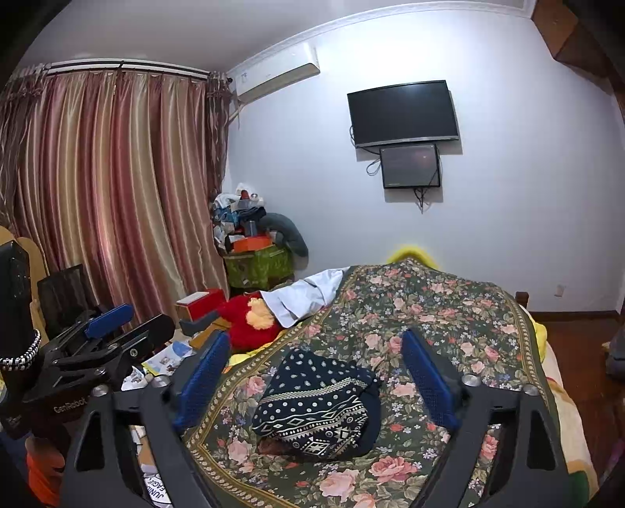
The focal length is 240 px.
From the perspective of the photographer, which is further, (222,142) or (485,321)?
(222,142)

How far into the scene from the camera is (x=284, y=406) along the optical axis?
0.366 metres

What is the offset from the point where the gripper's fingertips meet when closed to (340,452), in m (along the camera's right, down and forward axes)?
(0.037, 0.243, 0.144)

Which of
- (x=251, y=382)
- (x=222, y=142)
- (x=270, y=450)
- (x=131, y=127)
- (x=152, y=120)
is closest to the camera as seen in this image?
(x=270, y=450)

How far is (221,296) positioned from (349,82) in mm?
1791

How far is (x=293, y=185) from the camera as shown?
6.430 ft

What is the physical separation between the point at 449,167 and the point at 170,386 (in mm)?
1730

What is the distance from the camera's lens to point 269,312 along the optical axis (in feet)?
2.768

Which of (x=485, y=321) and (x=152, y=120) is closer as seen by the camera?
(x=485, y=321)

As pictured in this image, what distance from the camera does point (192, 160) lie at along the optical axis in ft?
5.876

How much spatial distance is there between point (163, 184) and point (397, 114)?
184.8 cm

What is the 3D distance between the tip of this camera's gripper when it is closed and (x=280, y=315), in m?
0.736

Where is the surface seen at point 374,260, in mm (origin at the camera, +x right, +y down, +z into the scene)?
(462, -23, 1819)

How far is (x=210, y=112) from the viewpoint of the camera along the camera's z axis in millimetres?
1838

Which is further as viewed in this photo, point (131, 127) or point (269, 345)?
point (131, 127)

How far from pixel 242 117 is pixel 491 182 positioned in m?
2.272

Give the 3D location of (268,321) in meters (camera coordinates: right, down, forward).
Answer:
(-0.163, 0.202, 0.815)

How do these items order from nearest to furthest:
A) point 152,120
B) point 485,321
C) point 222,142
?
point 485,321, point 152,120, point 222,142

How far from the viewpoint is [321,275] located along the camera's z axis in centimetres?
112.4

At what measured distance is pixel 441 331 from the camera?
0.551 meters

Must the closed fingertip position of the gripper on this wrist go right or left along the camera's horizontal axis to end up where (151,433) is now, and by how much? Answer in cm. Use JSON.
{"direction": "left", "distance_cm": 5.5}

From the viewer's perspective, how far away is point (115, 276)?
1244 mm

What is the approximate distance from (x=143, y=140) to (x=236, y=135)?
3.303 feet

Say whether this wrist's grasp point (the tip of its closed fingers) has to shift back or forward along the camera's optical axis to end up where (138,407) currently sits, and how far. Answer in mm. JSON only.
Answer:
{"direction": "back", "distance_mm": 67}

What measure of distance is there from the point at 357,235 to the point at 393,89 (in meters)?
1.158

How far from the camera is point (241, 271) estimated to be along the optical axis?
1.854 meters

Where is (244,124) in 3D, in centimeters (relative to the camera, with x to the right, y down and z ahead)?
(-70.2, -138.6, 203.2)
